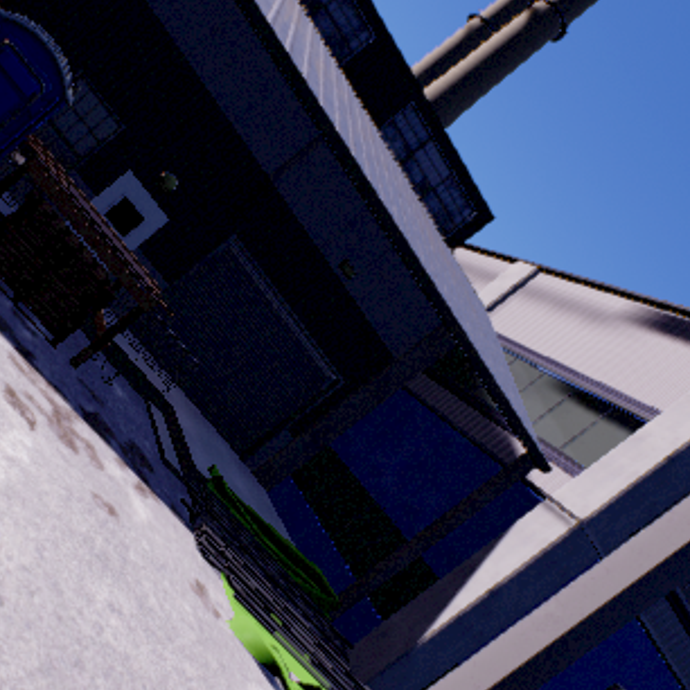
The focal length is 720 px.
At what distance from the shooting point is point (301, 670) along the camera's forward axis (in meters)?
10.4

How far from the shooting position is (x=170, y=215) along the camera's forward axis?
1692 cm

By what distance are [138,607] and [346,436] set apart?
13.8 meters

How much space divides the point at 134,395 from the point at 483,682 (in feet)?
39.9

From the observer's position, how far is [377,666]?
13.4 m

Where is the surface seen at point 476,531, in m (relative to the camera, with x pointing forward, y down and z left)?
(15.15, 3.80, -2.53)

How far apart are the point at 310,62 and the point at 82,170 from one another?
20.1 ft

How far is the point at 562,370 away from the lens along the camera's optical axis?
698 inches

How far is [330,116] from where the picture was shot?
38.8ft

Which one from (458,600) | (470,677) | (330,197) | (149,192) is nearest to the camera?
(470,677)

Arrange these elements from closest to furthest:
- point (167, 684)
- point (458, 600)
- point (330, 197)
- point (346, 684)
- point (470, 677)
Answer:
point (470, 677), point (167, 684), point (346, 684), point (458, 600), point (330, 197)

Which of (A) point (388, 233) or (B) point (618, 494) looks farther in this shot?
(B) point (618, 494)

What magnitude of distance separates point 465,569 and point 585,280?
8805 mm

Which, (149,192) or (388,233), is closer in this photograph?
(388,233)

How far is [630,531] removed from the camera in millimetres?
14244

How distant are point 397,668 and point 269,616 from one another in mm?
3924

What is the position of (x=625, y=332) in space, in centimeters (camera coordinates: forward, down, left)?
(1767, -22, -606)

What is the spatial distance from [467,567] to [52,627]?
34.6 feet

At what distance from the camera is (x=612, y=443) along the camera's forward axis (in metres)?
15.4

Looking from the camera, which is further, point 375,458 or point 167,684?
point 375,458

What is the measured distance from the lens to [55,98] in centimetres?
1044

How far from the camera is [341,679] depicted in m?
11.7

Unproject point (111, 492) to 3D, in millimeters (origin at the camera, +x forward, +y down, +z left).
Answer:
(8376, 1808, 2870)
